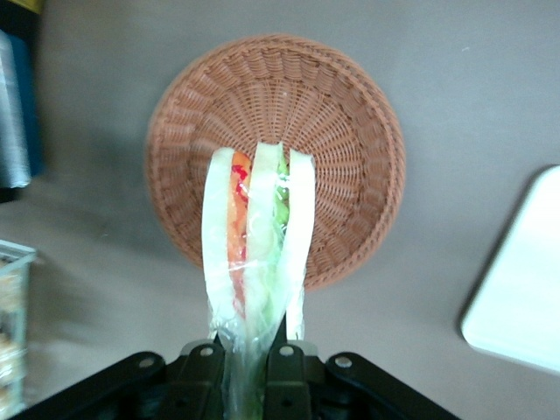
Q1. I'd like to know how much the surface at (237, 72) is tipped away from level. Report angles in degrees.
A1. 55

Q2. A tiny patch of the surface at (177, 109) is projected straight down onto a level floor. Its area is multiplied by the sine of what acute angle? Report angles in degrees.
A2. 35

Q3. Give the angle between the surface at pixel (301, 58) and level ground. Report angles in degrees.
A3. 61

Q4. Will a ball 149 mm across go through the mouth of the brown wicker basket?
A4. Yep.

